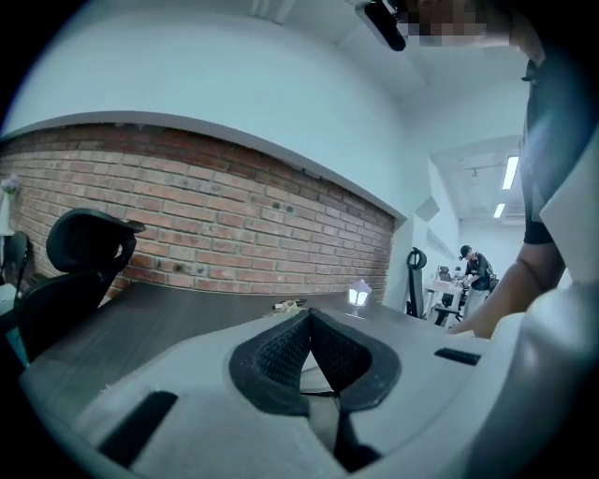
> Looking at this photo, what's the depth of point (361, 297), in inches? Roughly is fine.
16 in.
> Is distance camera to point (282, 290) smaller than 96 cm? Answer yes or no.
Yes.
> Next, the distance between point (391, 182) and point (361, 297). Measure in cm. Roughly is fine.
99 cm.
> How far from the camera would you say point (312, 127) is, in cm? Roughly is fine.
61 cm.
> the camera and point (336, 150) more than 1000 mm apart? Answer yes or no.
No.
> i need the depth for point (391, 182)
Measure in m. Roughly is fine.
0.97 m.
